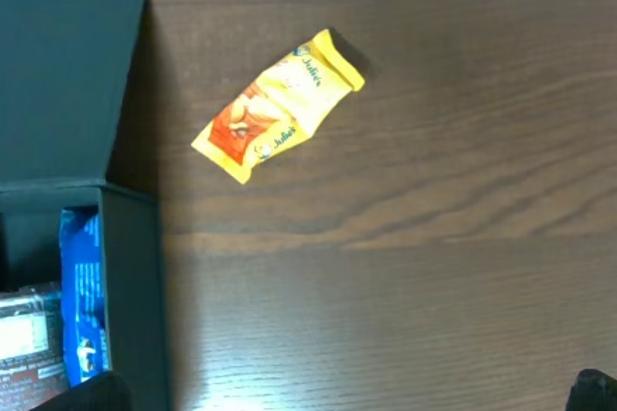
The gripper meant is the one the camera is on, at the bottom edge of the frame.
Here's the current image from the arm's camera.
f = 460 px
For the hand to aim right at the dark box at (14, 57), up or down according to its camera?
Answer: Up
Which way should I jog the tool to line it up with the blue packet, left or right?
Answer: Left
Can you see if the dark box is left of the fingertips? Answer yes or no.
Answer: Yes
What forward distance along the gripper's axis separates the fingertips from the blue packet? Roughly is fine.
Answer: 16 cm
Give the along-axis distance from the fingertip plane to the dark box. Roughly is fine.
Answer: 26 cm
